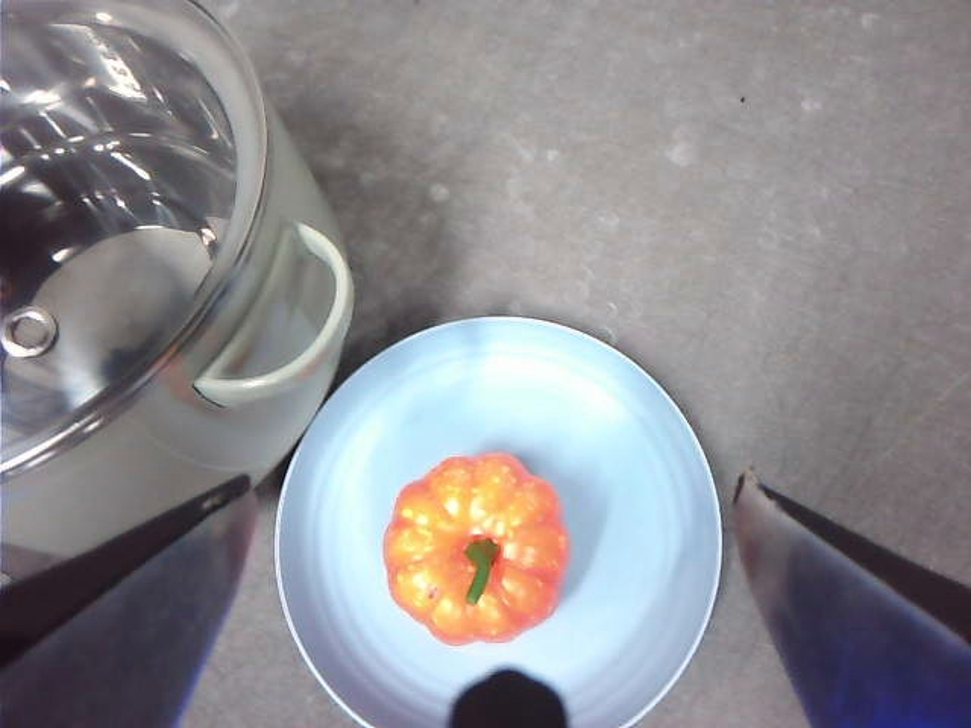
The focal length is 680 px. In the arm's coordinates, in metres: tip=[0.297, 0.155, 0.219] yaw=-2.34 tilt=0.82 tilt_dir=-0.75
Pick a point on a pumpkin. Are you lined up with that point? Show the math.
Pumpkin: at (474, 548)
Spot straight below the gripper: (498, 593)
Gap right in the picture ≈ -0.010 m
Gap up in the picture ≈ 0.017 m
Picture right, in the arm's axes = (cos(yaw), sin(yaw)) = (cos(-2.34), sin(-2.34)) = (-0.696, -0.718)
Picture up, in the arm's axes = (-sin(yaw), cos(yaw)) = (0.718, -0.696)
Move = gap right · picture right + gap up · picture up = -0.010 · (-0.696, -0.718) + 0.017 · (0.718, -0.696) = (0.019, -0.005) m
Target = tip + move = (0.297, 0.155) + (0.019, -0.005) = (0.316, 0.150) m
Length of the move = √(0.019² + (-0.005)²) = 0.01965 m
Lined up (within 0.02 m)? 0.01965 < 0.02, so yes
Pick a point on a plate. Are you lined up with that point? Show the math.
Plate: at (607, 426)
Spot straight below the gripper: (498, 593)
Gap right in the picture ≈ 0.054 m
Gap up in the picture ≈ 0.086 m
Picture right, in the arm's axes = (cos(yaw), sin(yaw)) = (cos(-2.34), sin(-2.34)) = (-0.696, -0.718)
Picture up, in the arm's axes = (-sin(yaw), cos(yaw)) = (0.718, -0.696)
Move = gap right · picture right + gap up · picture up = 0.054 · (-0.696, -0.718) + 0.086 · (0.718, -0.696) = (0.024, -0.099) m
Target = tip + move = (0.297, 0.155) + (0.024, -0.099) = (0.321, 0.056) m
Length of the move = √(0.024² + (-0.099)²) = 0.102 m
Lined up (within 0.02 m)? 0.102 ≥ 0.02, so no
